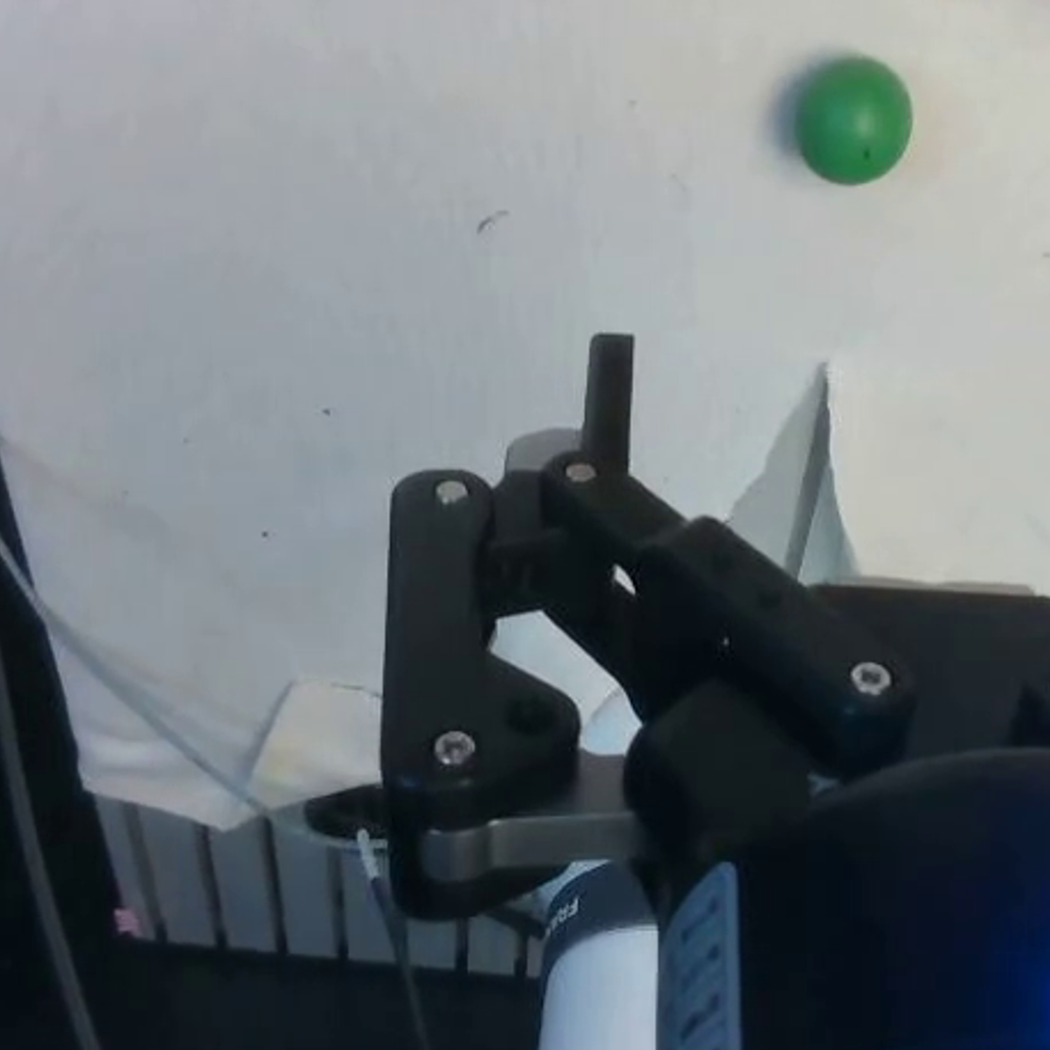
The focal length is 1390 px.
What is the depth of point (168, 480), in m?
0.664
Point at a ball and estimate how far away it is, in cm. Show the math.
Position in the image: (853, 118)
Endpoints: (796, 121), (911, 121)
Apparent size = 911 - 796 = 115 px
Physical size ≈ 4.0 cm
Depth = focal length * physical size / apparent size = 1390 * 4.0 / 115 = 48.3 cm
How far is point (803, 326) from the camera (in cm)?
58.9
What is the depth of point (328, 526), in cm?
67.9
